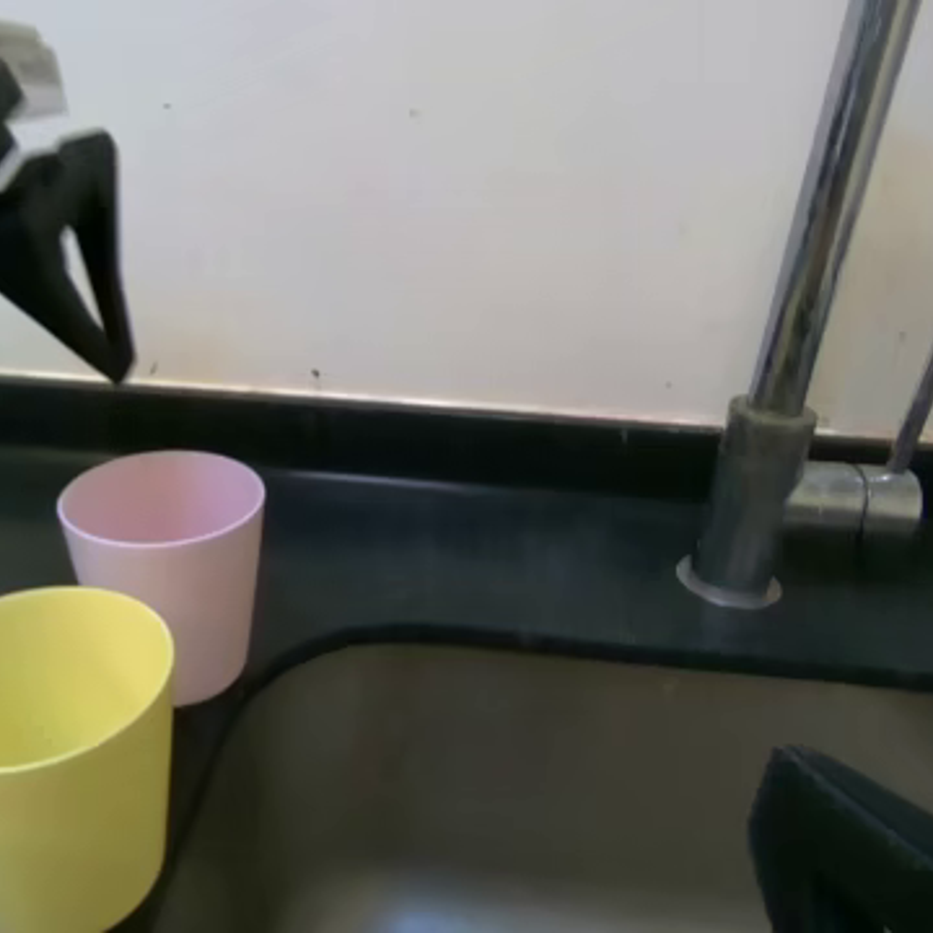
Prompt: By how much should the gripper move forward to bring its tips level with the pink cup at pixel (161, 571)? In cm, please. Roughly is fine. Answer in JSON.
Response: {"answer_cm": 17}

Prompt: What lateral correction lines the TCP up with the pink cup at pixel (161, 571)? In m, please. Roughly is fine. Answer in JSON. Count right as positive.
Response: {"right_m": -0.06}

